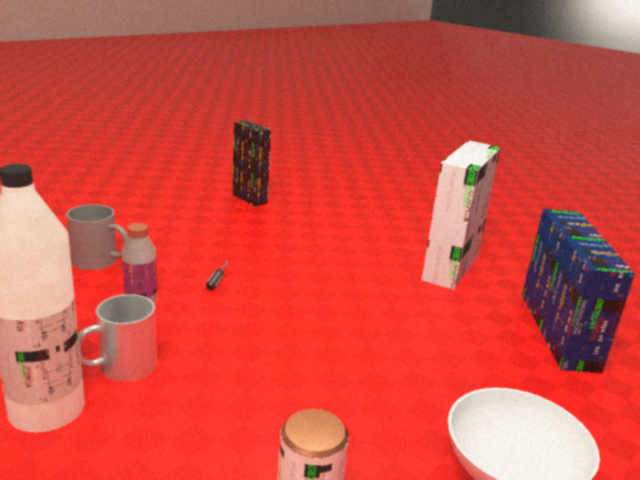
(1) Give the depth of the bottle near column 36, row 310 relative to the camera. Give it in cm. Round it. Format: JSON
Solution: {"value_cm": 68}
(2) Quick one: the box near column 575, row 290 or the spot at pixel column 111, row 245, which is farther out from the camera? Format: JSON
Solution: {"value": "spot at pixel column 111, row 245"}
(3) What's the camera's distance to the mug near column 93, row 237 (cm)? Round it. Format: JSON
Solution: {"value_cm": 108}
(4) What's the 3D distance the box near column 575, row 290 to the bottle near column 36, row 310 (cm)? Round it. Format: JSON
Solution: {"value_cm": 71}
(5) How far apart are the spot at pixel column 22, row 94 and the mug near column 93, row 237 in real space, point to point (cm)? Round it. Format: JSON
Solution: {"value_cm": 134}
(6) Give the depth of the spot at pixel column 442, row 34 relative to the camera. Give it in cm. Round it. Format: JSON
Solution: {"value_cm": 478}
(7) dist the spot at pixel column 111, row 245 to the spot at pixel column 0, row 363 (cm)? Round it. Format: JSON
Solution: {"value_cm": 41}
